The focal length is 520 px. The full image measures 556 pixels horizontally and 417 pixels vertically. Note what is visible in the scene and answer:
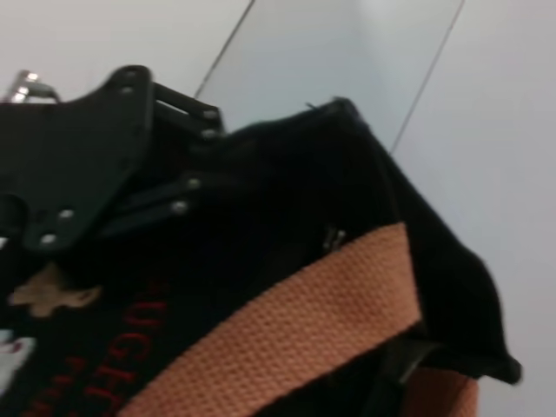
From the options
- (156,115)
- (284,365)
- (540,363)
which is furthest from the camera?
(540,363)

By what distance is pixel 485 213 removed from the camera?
559mm

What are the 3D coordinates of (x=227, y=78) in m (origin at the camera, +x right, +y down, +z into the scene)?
(-0.085, -0.197, 0.792)

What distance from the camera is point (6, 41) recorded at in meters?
0.65

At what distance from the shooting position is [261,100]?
0.75 metres

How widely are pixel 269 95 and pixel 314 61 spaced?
79mm

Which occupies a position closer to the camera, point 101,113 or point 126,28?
point 101,113

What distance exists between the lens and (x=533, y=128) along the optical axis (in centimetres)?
58.2

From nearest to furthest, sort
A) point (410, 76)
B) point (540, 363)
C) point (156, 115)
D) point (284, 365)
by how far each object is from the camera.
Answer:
1. point (284, 365)
2. point (156, 115)
3. point (540, 363)
4. point (410, 76)

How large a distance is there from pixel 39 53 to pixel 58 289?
0.62 metres

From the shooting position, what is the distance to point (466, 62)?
2.129 ft

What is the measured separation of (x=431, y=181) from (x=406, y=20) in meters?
0.25

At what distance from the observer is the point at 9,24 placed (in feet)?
2.13

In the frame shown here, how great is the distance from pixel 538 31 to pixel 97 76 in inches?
22.52

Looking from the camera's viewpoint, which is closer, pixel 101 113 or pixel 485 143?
pixel 101 113

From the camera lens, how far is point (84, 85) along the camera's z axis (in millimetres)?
728

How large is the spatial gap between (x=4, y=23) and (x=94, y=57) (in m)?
0.12

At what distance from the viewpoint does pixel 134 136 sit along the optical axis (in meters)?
0.16

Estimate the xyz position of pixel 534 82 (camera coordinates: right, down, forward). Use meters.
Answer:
(0.286, -0.145, 0.606)

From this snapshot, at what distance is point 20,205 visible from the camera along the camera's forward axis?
0.16m

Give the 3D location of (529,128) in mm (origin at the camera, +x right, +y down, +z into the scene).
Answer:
(270, -89, 583)

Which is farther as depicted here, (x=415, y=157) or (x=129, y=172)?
(x=415, y=157)

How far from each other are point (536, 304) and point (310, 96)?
1.260ft
